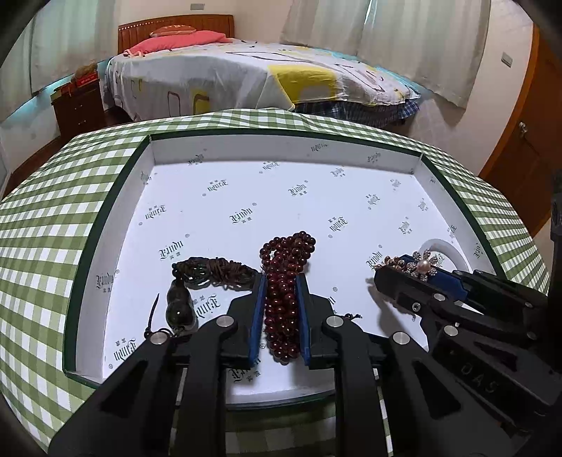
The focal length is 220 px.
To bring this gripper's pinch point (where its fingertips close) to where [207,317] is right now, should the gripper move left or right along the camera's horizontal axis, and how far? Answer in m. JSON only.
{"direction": "left", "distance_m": 0.042}

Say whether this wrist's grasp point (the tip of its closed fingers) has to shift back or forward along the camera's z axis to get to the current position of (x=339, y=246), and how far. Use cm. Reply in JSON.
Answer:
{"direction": "forward", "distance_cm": 2.7}

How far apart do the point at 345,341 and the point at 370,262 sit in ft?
0.320

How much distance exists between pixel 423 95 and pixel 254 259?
1.700 metres

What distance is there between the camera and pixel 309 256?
0.134 metres

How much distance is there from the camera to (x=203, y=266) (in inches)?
4.84

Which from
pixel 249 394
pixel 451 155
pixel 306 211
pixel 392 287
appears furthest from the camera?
pixel 451 155

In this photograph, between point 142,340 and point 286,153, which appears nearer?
point 142,340

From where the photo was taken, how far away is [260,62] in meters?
0.354

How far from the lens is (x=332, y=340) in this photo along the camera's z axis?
0.070m

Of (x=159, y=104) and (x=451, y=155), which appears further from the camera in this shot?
(x=451, y=155)

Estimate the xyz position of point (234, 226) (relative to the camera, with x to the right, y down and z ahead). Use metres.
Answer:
(-0.034, 0.000, 0.155)

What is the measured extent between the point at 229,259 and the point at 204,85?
493 millimetres

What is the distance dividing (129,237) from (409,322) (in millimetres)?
213

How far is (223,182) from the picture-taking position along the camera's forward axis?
0.184 m

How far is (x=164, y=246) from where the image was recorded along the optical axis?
0.444 ft

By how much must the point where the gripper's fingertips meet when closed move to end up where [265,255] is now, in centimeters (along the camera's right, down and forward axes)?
(-1.0, -1.7, 0.4)

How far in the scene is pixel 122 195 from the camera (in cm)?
13.1

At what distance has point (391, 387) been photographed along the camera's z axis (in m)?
0.051

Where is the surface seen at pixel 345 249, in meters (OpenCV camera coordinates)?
(0.048, 0.017, 0.157)

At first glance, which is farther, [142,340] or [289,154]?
[289,154]

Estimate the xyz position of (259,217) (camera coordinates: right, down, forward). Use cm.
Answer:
(-1.7, -0.7, 16.5)

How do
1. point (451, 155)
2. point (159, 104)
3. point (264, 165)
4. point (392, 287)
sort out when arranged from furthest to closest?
point (451, 155) > point (159, 104) > point (264, 165) > point (392, 287)

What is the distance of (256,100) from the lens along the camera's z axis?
35.9 cm

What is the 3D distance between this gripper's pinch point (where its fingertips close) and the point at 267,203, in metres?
0.071

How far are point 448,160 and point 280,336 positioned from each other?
0.556m

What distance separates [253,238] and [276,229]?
1.9cm
